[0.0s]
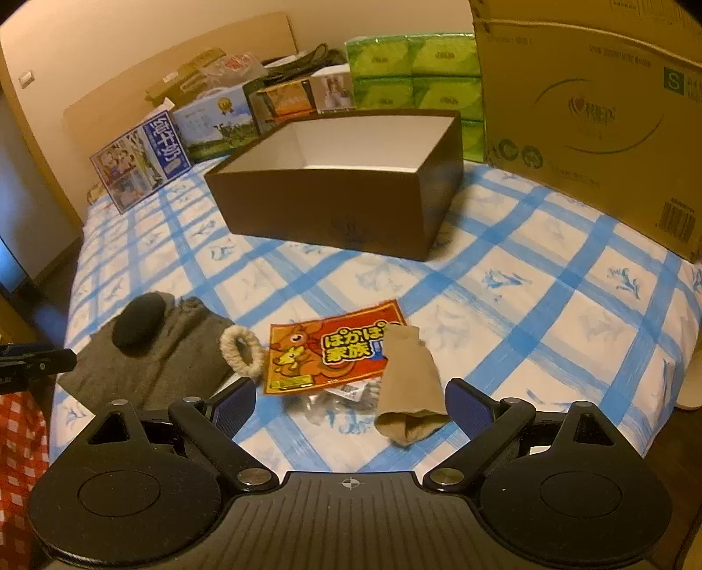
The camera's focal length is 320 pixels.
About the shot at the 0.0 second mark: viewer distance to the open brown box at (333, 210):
15.3 inches
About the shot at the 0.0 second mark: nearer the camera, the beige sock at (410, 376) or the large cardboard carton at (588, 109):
the beige sock
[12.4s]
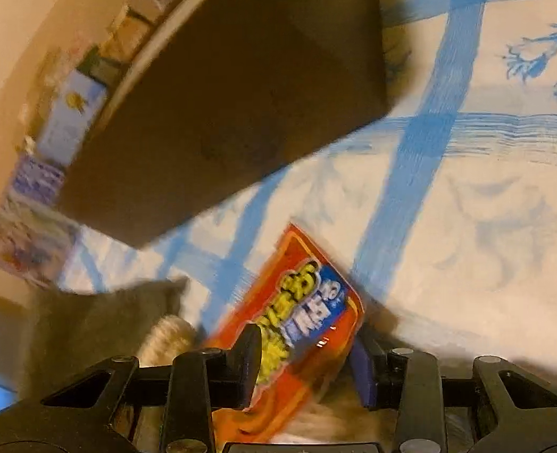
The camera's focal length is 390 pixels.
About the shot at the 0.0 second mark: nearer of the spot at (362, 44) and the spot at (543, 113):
the spot at (543, 113)
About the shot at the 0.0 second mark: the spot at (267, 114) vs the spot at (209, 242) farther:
the spot at (267, 114)
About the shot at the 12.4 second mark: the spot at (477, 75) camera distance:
6.9 inches
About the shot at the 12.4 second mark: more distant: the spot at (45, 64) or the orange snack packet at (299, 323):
the spot at (45, 64)
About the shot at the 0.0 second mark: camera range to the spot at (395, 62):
19.0 inches
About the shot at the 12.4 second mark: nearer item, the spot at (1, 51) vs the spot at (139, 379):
the spot at (139, 379)
